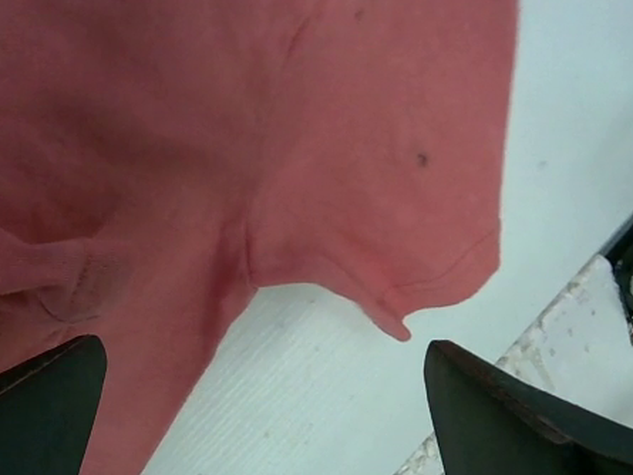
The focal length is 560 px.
is the spot at pixel column 464, row 151 more distant from the lens than the spot at pixel column 521, row 374

no

What's the depth to the spot at pixel column 337, row 347?

25.7 cm

Give me the depth of the spot at pixel column 310, row 369.

25.3 cm

From the camera, how far is the spot at pixel column 178, row 474?

23.2 cm

What distance separates the spot at pixel column 572, row 12 from the camera?

26.2 cm

Looking at this photo, what's the depth of the spot at pixel column 232, row 6?

17.3 cm

Distance from the spot at pixel column 464, row 151 to the spot at pixel column 178, row 474?

18.7 cm

